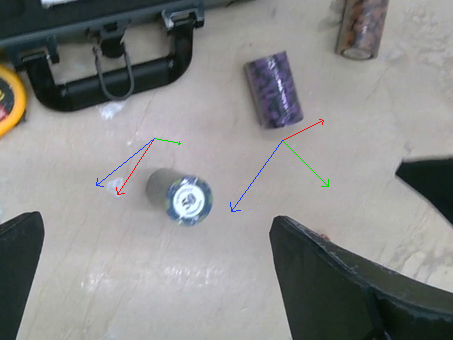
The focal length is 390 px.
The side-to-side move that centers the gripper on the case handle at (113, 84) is 4 centimeters left.
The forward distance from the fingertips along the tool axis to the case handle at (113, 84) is 18 centimeters.
